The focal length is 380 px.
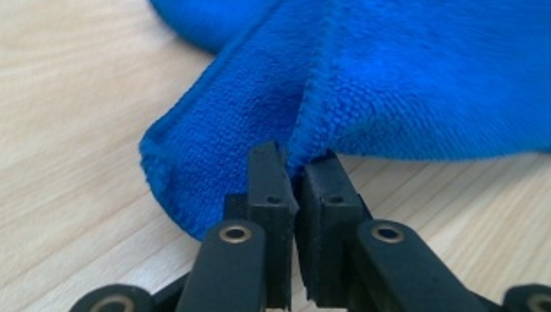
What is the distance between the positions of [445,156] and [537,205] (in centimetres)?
6.2

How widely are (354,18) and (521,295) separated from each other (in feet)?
0.260

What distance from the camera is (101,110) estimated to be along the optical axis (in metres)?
0.156

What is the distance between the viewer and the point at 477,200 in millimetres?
156

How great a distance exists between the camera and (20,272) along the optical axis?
120mm

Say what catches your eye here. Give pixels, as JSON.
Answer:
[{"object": "blue cloth", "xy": [421, 64]}]

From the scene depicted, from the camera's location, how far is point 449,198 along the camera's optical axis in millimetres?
155

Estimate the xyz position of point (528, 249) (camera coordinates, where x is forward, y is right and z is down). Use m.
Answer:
(0.148, 0.093, 0.034)

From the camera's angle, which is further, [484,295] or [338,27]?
[484,295]

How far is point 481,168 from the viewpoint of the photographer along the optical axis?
0.164 meters

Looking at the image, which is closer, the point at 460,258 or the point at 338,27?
the point at 338,27

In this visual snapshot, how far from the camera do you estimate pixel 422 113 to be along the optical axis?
0.109 meters

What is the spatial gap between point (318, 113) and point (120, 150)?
88 millimetres

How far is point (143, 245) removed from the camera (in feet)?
0.425

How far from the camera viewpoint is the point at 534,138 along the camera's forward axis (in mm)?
141

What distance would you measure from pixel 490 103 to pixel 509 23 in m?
0.028

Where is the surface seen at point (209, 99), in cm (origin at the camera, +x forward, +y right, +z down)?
(12.2, -2.1, -1.8)

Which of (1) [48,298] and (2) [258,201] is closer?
(2) [258,201]
